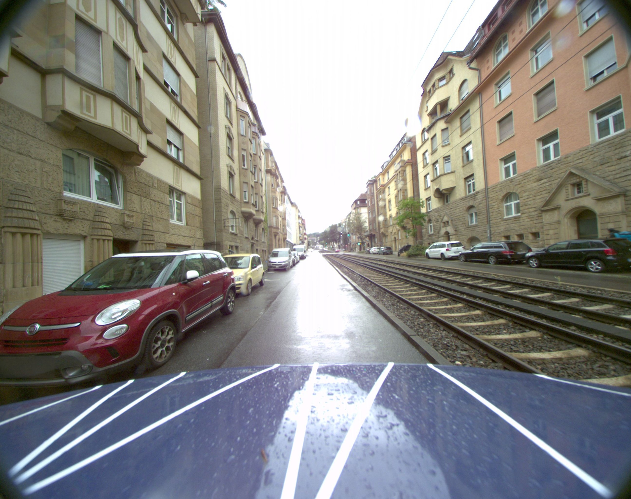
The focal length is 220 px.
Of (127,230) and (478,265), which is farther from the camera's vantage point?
(478,265)

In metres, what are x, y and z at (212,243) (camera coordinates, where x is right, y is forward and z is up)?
(-7.67, 16.25, 0.62)

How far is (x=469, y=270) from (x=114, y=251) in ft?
56.0

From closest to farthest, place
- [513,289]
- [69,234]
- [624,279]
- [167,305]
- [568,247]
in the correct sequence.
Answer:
[167,305], [69,234], [513,289], [624,279], [568,247]

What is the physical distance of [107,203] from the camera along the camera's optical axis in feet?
26.0

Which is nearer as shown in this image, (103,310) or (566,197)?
(103,310)

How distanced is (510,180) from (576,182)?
192 inches

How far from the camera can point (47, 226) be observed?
5644mm

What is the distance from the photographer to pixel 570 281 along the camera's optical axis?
850cm

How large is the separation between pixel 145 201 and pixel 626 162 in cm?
2311

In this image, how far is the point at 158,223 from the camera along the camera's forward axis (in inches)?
380

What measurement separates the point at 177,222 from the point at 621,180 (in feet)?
76.4

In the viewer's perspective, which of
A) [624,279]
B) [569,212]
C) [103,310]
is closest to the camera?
[103,310]

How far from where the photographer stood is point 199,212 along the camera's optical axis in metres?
13.2

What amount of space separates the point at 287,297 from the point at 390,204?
147ft

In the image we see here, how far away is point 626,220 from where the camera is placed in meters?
11.5

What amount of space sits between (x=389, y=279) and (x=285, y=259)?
8972 millimetres

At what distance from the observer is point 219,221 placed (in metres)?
16.3

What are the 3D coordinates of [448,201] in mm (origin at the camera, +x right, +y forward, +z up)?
(16358, 27490, 6204)

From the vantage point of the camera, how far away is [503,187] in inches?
741

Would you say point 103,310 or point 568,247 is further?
point 568,247

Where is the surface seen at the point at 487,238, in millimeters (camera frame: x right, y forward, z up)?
(16114, 20915, 1272)

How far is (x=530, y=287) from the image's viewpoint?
7.67m
